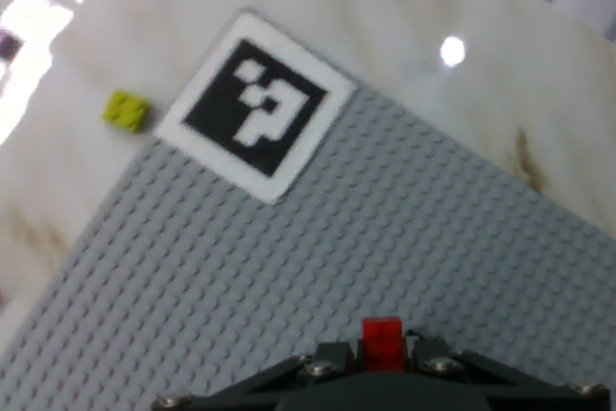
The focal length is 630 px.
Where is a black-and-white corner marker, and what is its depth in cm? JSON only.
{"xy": [256, 110], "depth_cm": 30.0}
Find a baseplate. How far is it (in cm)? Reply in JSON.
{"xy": [209, 279], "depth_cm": 29.1}
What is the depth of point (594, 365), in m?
0.301
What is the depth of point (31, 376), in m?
0.281
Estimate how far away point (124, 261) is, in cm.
29.0
